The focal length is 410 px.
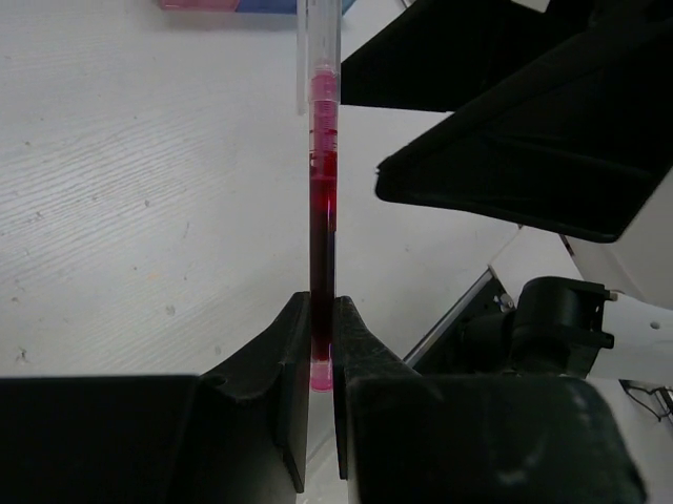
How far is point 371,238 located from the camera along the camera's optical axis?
16.86 inches

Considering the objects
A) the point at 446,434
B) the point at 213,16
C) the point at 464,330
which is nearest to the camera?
the point at 446,434

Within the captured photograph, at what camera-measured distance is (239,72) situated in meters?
0.39

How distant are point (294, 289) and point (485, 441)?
0.34 metres

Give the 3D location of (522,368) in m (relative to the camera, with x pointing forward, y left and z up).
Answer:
(0.371, -0.166, -0.100)

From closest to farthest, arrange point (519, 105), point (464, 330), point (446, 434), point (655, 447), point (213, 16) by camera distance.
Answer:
point (446, 434) → point (519, 105) → point (213, 16) → point (464, 330) → point (655, 447)

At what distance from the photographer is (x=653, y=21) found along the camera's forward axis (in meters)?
0.10

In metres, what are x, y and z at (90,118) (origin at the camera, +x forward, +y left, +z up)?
(0.301, 0.184, 0.104)

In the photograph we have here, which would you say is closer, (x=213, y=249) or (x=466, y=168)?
(x=466, y=168)

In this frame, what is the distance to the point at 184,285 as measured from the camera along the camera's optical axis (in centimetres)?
31.1

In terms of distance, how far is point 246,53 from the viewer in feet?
1.30

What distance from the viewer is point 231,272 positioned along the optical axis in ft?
1.10

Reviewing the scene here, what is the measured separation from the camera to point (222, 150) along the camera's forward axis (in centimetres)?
35.6

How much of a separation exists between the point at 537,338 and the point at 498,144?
28.3cm

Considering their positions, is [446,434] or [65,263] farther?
[65,263]

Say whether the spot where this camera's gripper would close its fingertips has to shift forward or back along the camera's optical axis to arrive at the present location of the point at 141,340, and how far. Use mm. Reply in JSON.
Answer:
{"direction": "forward", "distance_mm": 135}

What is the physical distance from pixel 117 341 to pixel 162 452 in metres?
0.28

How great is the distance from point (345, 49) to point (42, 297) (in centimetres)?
39.9

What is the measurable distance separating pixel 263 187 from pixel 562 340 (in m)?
0.29

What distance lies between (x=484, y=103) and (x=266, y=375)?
0.09 m

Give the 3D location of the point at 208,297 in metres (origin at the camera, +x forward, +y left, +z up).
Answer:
(0.319, 0.101, -0.031)

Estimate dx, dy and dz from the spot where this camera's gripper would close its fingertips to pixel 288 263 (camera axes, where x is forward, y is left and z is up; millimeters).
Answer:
(216, 39, 12)

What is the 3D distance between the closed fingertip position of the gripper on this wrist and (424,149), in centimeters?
6.5

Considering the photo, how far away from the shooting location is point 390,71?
7.20 inches

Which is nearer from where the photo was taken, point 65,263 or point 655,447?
point 65,263

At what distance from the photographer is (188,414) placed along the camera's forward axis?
3.5cm

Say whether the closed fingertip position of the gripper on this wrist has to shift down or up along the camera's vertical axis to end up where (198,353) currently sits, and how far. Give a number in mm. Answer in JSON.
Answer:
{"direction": "down", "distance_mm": 55}
